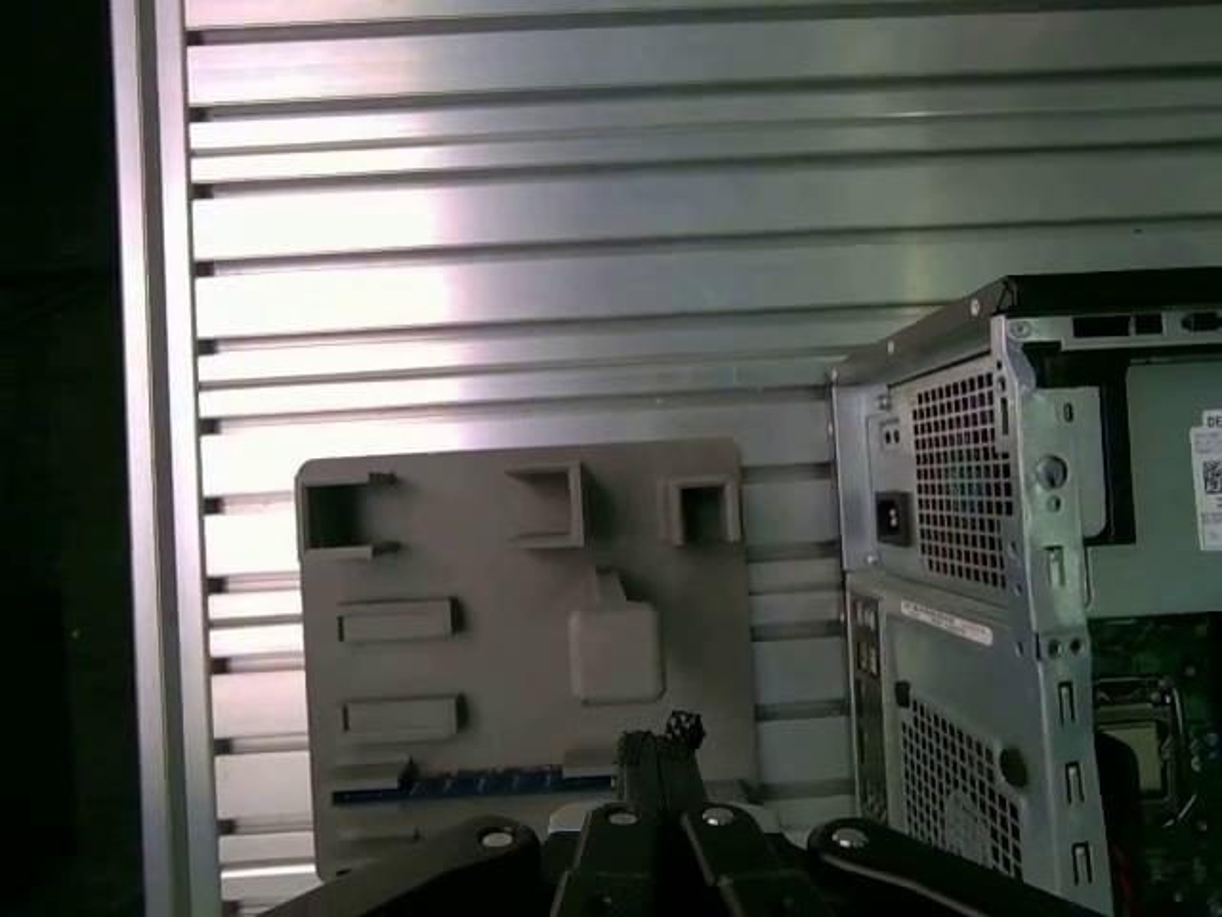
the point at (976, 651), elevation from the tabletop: 137 mm
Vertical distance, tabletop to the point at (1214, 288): 170 mm
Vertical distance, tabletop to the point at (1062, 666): 172 mm
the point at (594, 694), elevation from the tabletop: 146 mm
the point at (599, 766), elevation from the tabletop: 26 mm
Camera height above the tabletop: 380 mm
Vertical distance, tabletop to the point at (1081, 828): 173 mm
